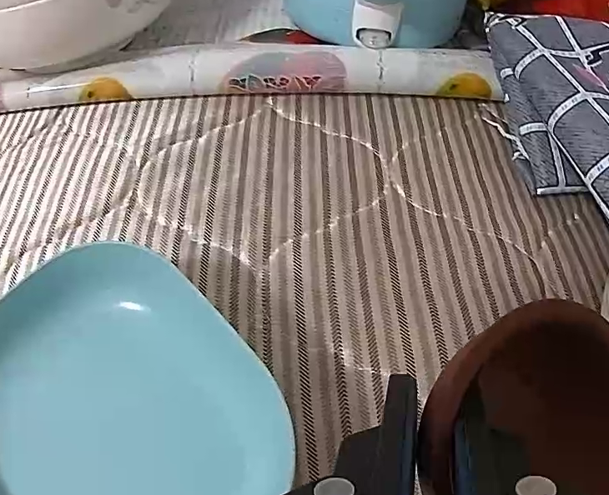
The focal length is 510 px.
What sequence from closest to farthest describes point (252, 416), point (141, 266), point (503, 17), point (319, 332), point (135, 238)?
point (252, 416) < point (141, 266) < point (319, 332) < point (135, 238) < point (503, 17)

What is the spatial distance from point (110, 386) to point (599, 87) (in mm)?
319

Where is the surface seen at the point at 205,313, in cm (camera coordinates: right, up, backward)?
(-3.7, -2.4, -18.9)

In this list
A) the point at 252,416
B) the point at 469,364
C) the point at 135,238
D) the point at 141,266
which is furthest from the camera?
the point at 135,238

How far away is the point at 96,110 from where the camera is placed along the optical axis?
327 mm

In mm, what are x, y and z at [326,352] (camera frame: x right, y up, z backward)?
(9, -47, -229)

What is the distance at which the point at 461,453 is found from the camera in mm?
87

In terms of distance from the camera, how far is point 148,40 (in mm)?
380

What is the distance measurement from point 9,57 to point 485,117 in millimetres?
338

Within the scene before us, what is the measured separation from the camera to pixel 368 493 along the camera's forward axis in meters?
0.08

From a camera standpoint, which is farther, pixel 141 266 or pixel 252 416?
pixel 141 266

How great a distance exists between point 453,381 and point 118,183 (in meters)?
0.24

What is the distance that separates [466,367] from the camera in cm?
10.3

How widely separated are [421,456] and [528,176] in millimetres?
241

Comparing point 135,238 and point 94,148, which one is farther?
point 94,148

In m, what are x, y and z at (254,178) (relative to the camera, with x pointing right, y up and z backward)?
(-0.030, 0.039, -0.292)

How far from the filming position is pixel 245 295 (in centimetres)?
24.6

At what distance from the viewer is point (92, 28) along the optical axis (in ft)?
0.98

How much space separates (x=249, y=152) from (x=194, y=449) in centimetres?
17.7

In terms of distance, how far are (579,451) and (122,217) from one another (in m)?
0.25

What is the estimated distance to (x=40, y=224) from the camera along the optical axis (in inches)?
10.66

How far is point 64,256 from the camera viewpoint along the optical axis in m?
0.20

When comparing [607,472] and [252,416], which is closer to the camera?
[607,472]
